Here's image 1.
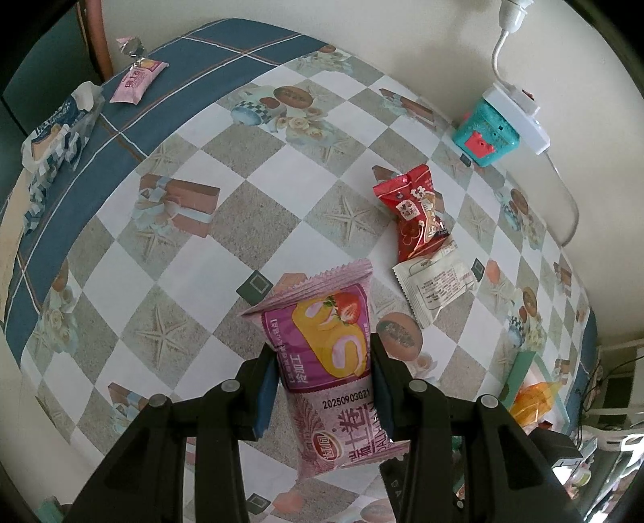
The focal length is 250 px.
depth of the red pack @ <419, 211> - 19.3 centimeters
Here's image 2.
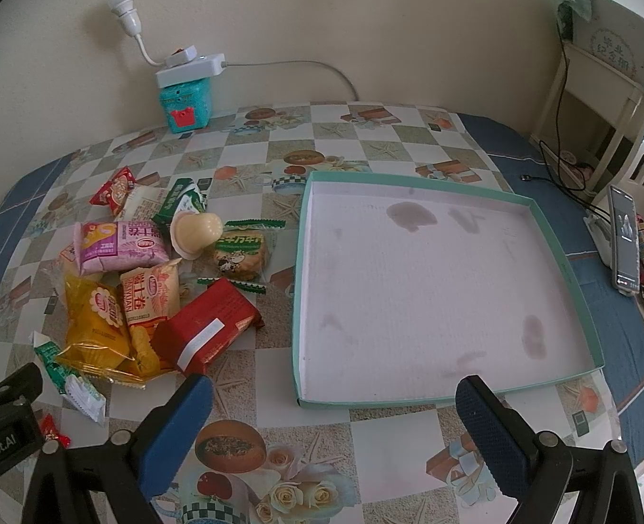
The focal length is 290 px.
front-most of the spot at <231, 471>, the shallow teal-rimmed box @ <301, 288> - the spot at <231, 471>
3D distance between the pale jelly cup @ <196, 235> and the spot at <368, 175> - 18.4 centimeters
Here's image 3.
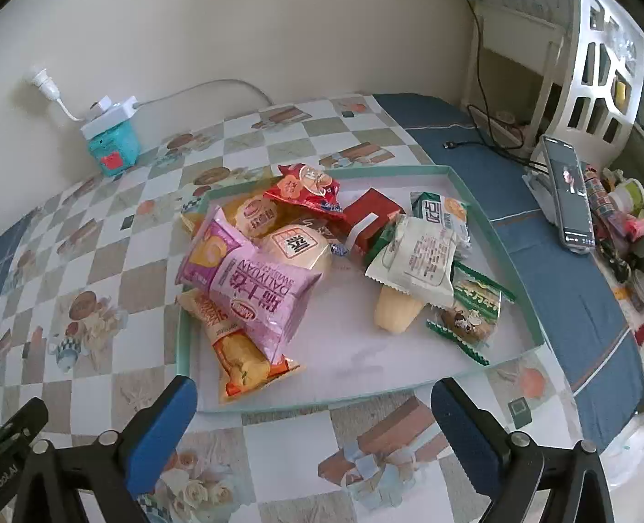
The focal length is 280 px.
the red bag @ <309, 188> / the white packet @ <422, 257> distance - 11.1 centimeters
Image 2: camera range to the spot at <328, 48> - 41.8 centimeters
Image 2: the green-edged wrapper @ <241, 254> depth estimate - 24.1 centimeters
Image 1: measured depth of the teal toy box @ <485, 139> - 24.8 centimeters
